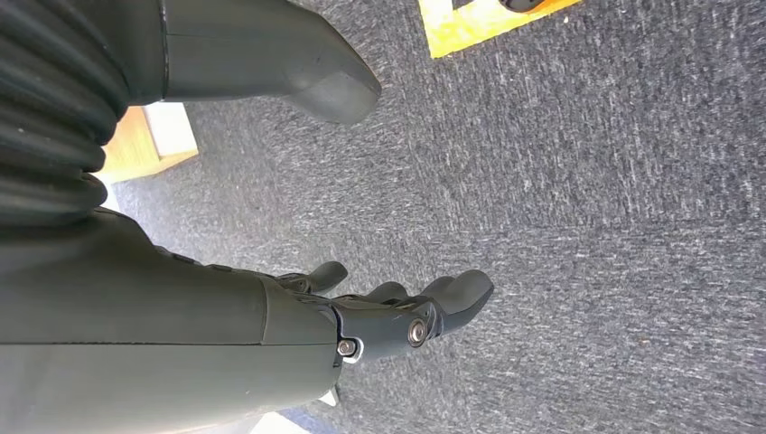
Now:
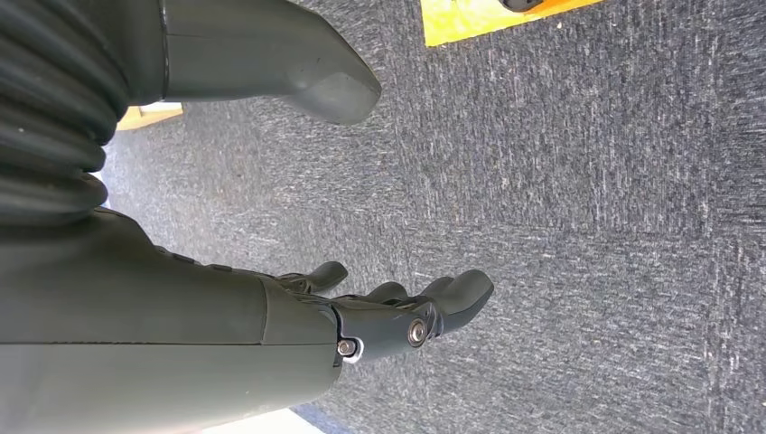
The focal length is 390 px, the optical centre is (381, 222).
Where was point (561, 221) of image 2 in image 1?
[591, 218]
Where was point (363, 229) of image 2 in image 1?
[386, 248]
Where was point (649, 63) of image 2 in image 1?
[666, 45]
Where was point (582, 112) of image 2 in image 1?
[600, 103]
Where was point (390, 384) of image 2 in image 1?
[429, 407]
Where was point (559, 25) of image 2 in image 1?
[566, 20]
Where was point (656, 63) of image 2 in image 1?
[673, 44]
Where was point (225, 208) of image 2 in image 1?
[246, 242]
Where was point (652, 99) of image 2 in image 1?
[674, 80]
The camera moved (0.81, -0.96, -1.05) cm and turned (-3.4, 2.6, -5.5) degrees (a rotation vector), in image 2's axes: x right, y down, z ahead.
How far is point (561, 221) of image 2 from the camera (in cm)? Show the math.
In image 1: (591, 218)
Lens distortion: small
Without the rotation = (591, 218) rotated by (3.4, -2.6, 5.5) degrees = (569, 214)
Parallax in x = 569 − 561 = 8 px, too small to triangulate
Depth by eye ≈ 54.0 cm
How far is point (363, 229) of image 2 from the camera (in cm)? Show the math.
In image 1: (386, 248)
Lens distortion: small
Without the rotation = (386, 248) rotated by (3.4, -2.6, 5.5) degrees = (367, 224)
Parallax in y = 224 − 229 = -5 px, too small to triangulate
Depth by eye ≈ 82.2 cm
